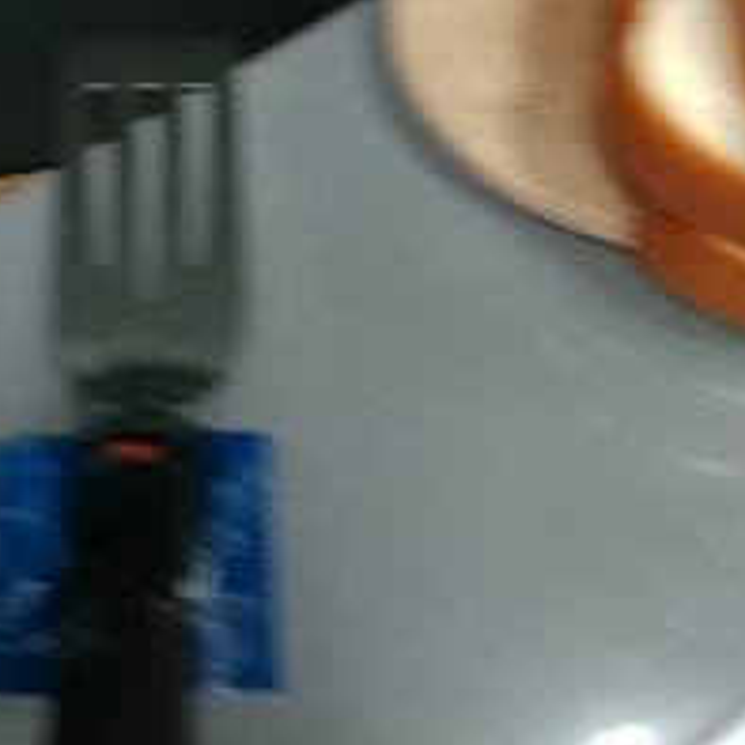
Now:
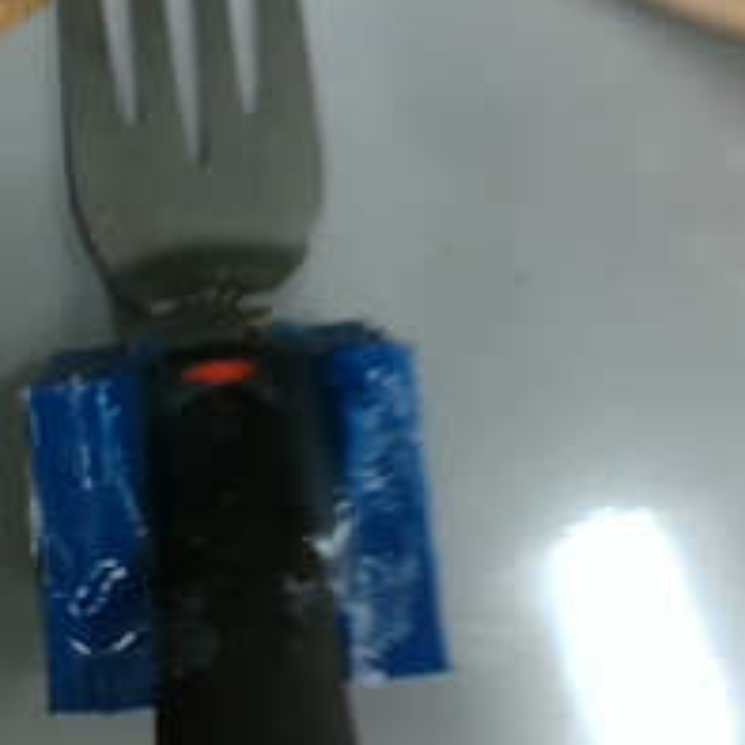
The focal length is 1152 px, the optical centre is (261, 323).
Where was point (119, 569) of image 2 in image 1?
[45, 586]
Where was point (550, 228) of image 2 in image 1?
[423, 371]
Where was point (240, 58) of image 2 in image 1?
[194, 228]
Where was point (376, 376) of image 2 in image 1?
[243, 457]
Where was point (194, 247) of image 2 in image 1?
[142, 366]
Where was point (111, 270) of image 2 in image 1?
[77, 380]
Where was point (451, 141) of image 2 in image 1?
[352, 300]
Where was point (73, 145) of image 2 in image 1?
[60, 285]
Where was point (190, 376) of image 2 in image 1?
[114, 453]
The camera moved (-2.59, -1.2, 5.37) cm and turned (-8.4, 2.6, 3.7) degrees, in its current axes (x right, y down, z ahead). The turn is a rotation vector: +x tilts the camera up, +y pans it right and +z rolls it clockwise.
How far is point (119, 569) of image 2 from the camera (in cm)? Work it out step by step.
Same point in image 1: (45, 586)
Lens distortion: small
With the camera's turn undone = (45, 586) rotated by (8.4, -2.6, -3.7) degrees = (8, 429)
Shift in y = 429 - 569 = -140 px
Pixels from centre = 429 - 323 = 106 px
Depth = (focal length · move down - pixels from centre · move ahead) / shift = (1152 · (-1.2) - 106 · 5.37) / (-140) = (-1382.4 - 569.22) / (-140) = -1951.62 / (-140) = 13.9 cm
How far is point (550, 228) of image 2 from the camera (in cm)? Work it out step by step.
Same point in image 1: (423, 371)
Lens distortion: small
With the camera's turn undone = (423, 371) rotated by (8.4, -2.6, -3.7) degrees = (368, 193)
Shift in x = 368 - 550 = -182 px
Pixels from centre = 368 - 261 = 107 px
Depth = (focal length · move right - pixels from centre · move ahead) / shift = (1152 · (-2.59) - 107 · 5.37) / (-182) = (-2983.68 - 574.59) / (-182) = -3558.27 / (-182) = 19.6 cm
